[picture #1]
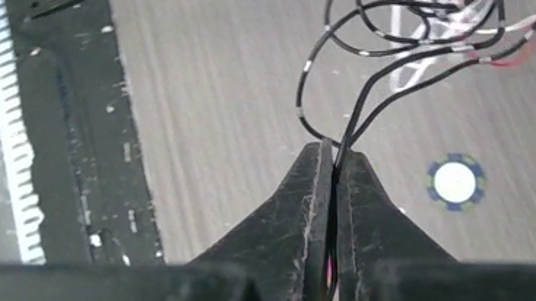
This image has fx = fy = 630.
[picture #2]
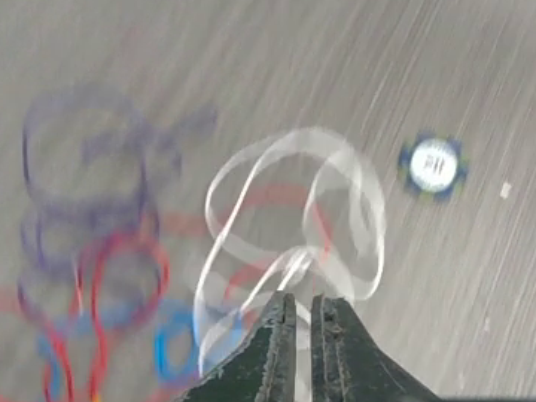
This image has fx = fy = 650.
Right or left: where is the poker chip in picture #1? right
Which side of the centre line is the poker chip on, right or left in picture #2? right
